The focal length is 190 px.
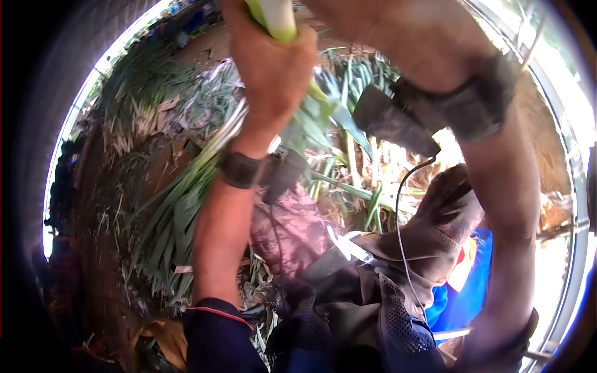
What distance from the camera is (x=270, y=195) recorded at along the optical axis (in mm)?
229

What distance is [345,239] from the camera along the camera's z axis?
0.449m

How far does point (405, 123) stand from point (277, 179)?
0.504ft

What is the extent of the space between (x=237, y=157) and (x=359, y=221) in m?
0.687

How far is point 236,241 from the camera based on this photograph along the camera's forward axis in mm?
238

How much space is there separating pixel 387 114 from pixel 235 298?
28.2 cm

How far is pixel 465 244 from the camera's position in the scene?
594mm

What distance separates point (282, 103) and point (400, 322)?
0.340m

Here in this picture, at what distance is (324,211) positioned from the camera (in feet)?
2.570

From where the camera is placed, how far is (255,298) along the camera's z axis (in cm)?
76.6

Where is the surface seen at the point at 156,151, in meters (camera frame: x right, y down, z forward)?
(-1.307, -0.321, 1.189)

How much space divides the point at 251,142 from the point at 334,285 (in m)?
0.380

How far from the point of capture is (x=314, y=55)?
13.2 centimetres

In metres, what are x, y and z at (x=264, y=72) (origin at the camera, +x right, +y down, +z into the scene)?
(-0.039, -0.096, 0.132)

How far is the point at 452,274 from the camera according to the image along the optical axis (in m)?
0.570

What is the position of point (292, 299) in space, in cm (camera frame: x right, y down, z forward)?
(-4.6, 25.7, 39.2)

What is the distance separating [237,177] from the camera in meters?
0.183
